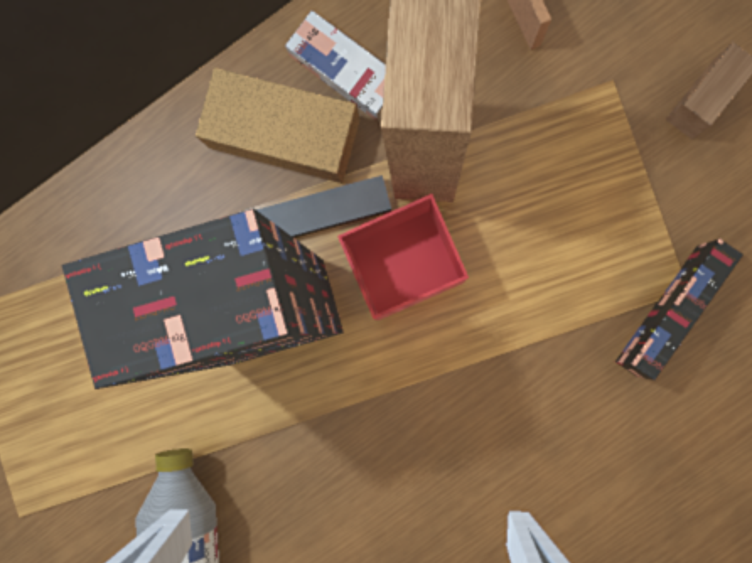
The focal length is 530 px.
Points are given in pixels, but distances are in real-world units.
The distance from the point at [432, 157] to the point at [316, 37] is 0.20 meters.
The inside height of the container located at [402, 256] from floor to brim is 0.05 meters.
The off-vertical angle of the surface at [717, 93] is 90°.
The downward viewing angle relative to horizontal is 83°.
